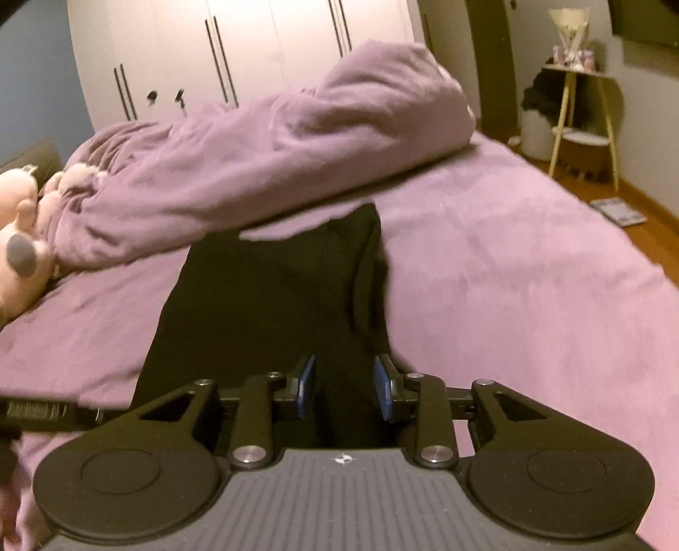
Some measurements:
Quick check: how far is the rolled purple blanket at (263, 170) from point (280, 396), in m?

0.41

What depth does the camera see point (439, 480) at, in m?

0.05

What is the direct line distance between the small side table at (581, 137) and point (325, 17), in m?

1.70

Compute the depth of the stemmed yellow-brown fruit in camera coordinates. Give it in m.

no stemmed yellow-brown fruit in this image

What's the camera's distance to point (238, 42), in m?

1.50

